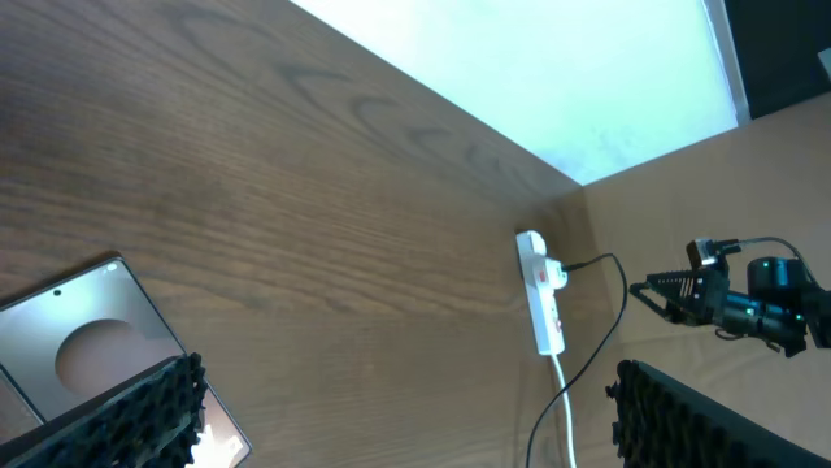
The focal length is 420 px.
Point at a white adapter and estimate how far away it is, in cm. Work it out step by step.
Pixel: (543, 274)
Endpoints: (535, 232), (560, 351)
Size in pixels = sqrt((560 - 535)^2 + (351 - 232)^2) = 122 px
Actual size ≈ 20.4 cm
Distance = focal length * actual size / size in pixels = 420 * 20.4 / 122 = 70.2 cm
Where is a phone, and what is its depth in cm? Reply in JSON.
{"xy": [85, 330], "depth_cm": 25.1}
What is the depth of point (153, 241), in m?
0.300
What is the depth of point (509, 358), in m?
0.615
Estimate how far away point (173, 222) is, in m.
0.313
